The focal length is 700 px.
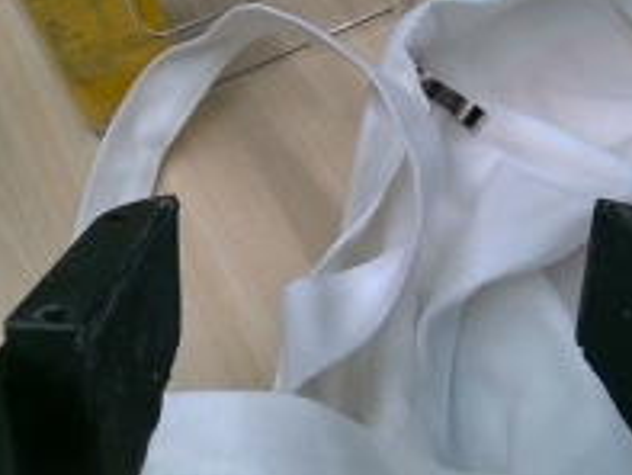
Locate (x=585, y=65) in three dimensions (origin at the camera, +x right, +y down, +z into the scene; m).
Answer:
(0.098, -0.063, 0.251)

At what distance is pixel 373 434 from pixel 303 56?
0.168 metres

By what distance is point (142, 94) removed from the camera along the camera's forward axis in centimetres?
25.3

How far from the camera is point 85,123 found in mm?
267

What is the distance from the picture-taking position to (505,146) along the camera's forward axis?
23.2cm

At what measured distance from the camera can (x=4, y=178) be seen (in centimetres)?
26.6

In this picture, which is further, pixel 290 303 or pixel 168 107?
pixel 168 107

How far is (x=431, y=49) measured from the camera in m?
0.226

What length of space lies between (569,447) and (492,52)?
13.3 centimetres

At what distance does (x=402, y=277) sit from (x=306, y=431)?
1.68 inches

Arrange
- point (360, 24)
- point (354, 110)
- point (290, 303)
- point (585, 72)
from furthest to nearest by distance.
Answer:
point (360, 24) > point (354, 110) > point (585, 72) > point (290, 303)

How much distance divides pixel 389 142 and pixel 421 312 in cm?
5.1

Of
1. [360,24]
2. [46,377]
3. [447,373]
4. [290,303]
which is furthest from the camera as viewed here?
[360,24]

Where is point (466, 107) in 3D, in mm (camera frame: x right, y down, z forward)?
(51, -44, 236)

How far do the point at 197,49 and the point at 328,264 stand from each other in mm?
108

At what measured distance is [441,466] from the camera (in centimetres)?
19.3

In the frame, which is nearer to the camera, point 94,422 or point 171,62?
point 94,422

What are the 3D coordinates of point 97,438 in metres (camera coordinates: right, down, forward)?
(-0.022, 0.020, 0.070)

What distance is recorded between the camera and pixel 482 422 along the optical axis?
8.06 inches

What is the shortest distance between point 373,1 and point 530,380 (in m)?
0.177

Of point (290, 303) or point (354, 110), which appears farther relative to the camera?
point (354, 110)

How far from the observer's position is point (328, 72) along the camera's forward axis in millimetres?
281

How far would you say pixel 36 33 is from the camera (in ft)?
0.732
